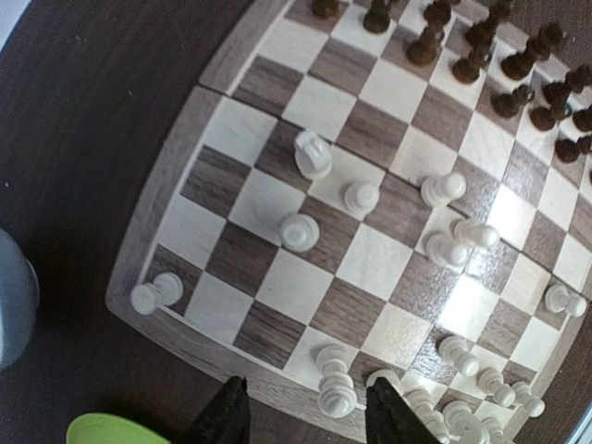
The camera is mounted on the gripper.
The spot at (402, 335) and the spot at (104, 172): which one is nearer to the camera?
The spot at (402, 335)
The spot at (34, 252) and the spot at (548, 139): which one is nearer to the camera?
The spot at (548, 139)
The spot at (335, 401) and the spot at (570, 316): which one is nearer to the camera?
The spot at (335, 401)
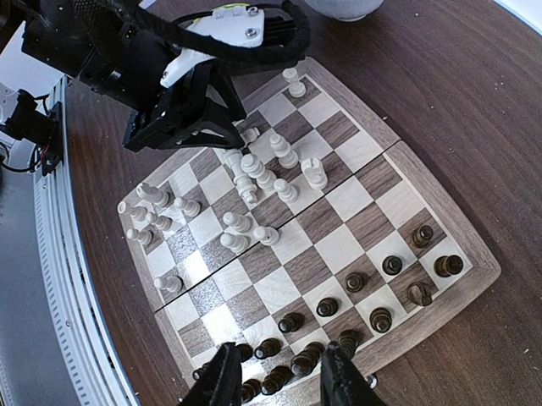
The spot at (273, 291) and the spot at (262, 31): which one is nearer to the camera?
The spot at (262, 31)
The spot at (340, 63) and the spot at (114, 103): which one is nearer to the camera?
The spot at (340, 63)
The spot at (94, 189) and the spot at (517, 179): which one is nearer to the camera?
The spot at (517, 179)
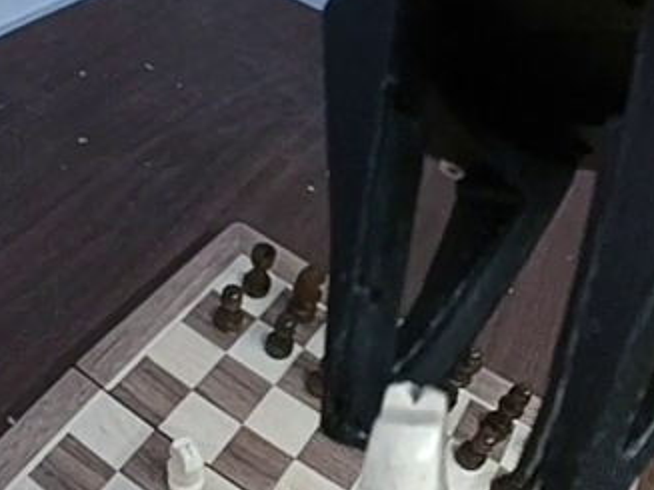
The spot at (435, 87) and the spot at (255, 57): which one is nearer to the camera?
The spot at (435, 87)
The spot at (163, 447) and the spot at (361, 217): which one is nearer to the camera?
The spot at (361, 217)
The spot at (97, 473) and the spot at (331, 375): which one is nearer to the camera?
The spot at (331, 375)
